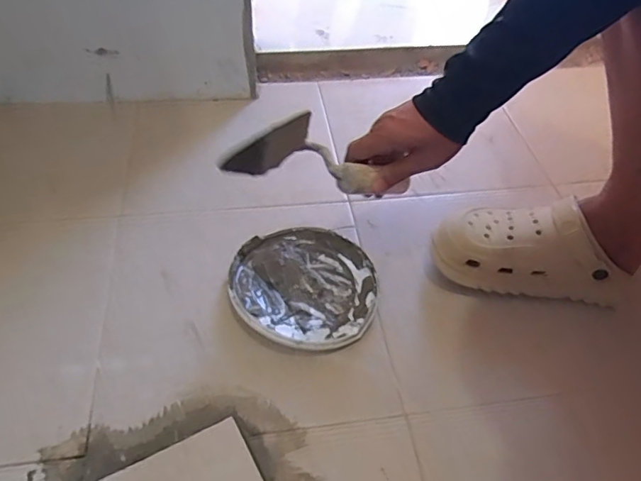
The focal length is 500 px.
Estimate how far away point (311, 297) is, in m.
0.57
